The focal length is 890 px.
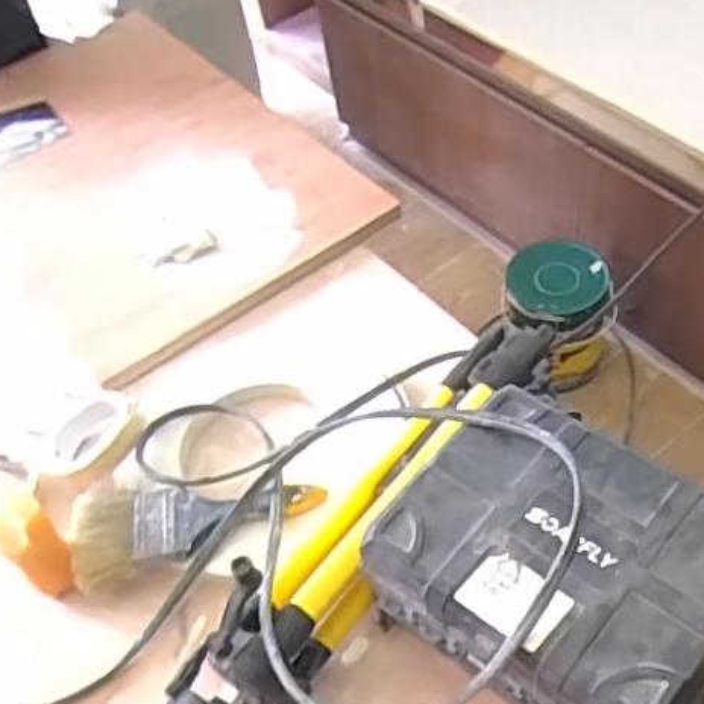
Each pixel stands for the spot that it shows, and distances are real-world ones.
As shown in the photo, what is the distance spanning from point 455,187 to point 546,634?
1.34 m

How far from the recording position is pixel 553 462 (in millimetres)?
665

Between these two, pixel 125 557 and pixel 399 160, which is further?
pixel 399 160

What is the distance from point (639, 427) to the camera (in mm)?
1453

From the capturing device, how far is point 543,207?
1574 millimetres

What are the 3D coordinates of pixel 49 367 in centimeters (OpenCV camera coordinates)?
(-31.0, 2.0, 97.7)

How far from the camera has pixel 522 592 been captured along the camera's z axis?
603 mm

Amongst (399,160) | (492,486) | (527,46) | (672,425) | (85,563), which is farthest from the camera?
(399,160)

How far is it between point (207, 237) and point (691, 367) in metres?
0.86

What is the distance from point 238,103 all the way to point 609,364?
0.78 metres

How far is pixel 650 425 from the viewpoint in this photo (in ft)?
4.78

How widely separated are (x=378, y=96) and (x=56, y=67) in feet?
2.25

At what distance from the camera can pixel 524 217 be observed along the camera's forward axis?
5.395 ft

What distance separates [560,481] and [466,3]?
3.696 ft

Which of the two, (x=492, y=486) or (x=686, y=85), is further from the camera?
(x=686, y=85)

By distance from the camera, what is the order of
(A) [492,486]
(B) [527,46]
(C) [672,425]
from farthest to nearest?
(B) [527,46], (C) [672,425], (A) [492,486]

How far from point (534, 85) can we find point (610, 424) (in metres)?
0.58

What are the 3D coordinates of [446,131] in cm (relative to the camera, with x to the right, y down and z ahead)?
(18.4, -41.3, 172.7)

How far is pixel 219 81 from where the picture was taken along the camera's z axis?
4.178ft

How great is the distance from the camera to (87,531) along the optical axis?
2.629 ft

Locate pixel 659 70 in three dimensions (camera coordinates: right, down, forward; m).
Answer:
(0.534, -0.486, 1.547)

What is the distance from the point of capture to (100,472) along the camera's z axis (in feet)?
2.88

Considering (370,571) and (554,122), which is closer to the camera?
(370,571)
